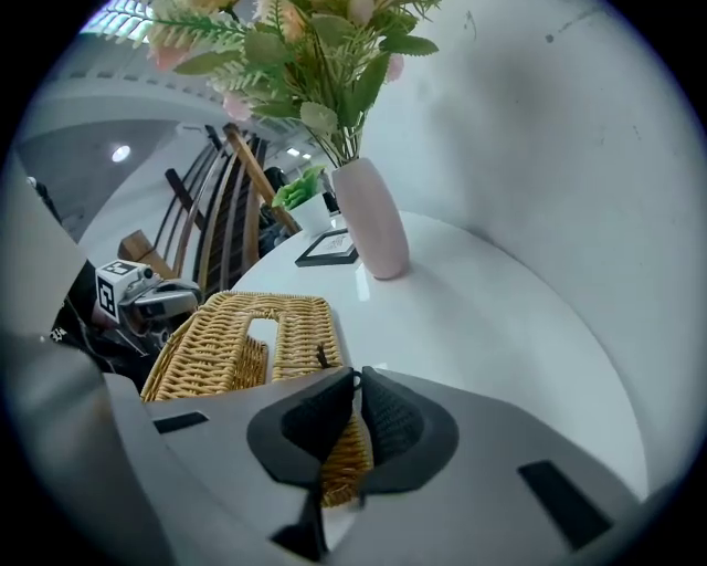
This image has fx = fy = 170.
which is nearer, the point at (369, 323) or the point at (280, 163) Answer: point at (369, 323)
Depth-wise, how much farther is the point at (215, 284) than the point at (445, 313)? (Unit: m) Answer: 1.091
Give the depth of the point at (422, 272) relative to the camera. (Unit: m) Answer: 0.186
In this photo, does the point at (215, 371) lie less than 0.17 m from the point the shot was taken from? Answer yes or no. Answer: Yes.
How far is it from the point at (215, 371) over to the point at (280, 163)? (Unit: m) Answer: 5.158
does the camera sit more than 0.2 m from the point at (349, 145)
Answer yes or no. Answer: No.
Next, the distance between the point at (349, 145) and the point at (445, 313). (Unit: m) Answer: 0.165
